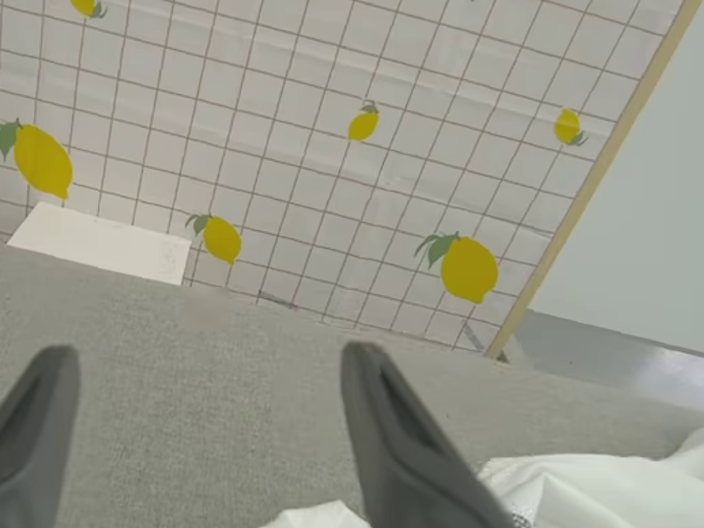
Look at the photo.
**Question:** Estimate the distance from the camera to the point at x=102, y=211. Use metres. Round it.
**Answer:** Roughly 0.85m.

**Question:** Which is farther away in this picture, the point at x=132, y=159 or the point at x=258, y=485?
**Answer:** The point at x=132, y=159.

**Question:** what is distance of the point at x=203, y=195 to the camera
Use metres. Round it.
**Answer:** Roughly 0.86m.

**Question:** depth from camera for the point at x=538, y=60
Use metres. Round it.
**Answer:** Roughly 0.83m.

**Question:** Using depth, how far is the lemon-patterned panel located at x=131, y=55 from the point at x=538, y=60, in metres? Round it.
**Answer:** Roughly 0.46m.

